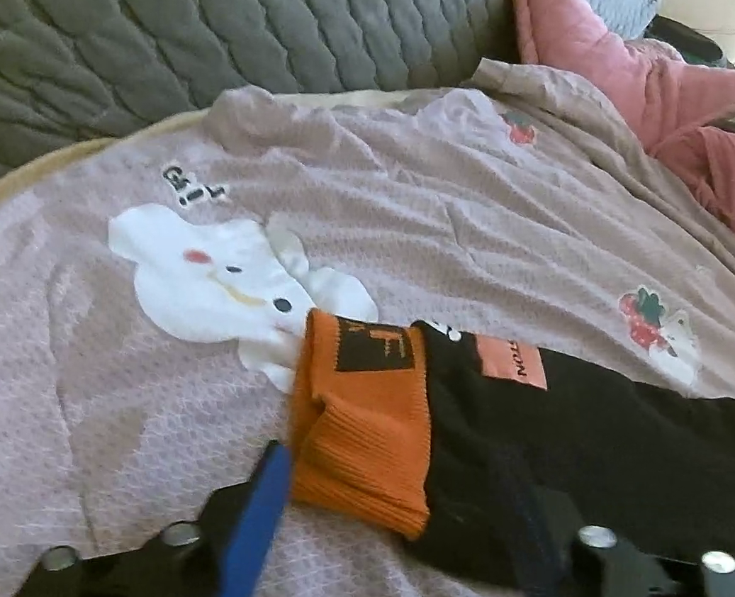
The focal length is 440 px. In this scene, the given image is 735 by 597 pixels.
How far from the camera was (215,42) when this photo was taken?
29.0 centimetres

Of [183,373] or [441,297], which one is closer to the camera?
[183,373]

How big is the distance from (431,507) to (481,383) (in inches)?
2.56

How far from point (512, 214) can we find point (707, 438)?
20.8 cm

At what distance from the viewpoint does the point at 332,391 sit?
153 mm

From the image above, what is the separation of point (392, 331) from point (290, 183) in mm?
119

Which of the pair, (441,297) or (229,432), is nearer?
(229,432)

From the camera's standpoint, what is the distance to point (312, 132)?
0.871 ft

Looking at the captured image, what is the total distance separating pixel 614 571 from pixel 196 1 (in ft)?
1.25

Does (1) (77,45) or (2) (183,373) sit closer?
(2) (183,373)

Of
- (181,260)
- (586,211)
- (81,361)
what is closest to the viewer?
(81,361)

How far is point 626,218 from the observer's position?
0.38 metres

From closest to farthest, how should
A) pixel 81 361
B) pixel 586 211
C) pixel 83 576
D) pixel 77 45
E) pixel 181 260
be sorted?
pixel 83 576 → pixel 81 361 → pixel 181 260 → pixel 77 45 → pixel 586 211

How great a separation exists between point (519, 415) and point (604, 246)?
8.34 inches

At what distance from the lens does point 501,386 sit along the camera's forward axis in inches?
7.36

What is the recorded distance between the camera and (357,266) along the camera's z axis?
22.5 cm

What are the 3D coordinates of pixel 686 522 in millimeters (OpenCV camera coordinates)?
(159, 107, 153)

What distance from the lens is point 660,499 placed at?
165mm

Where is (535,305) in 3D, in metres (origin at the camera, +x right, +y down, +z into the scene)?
(0.100, 0.003, 0.248)

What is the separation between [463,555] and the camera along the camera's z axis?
0.13 meters

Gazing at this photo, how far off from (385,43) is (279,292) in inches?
14.88

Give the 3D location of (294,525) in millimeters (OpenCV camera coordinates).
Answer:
(-24, 71, 123)

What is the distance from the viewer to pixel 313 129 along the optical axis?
26.6 cm
